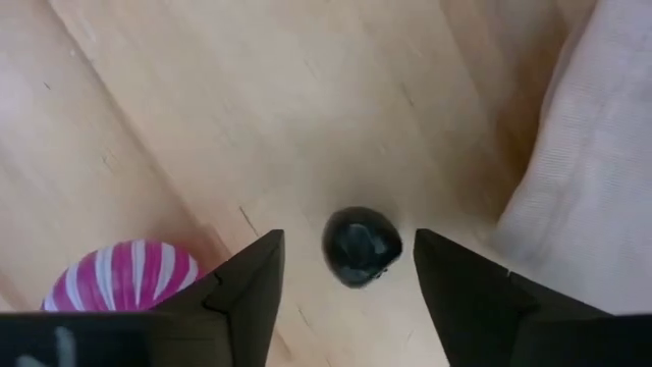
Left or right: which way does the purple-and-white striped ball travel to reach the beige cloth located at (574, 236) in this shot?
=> right
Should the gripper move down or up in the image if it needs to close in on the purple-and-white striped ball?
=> down
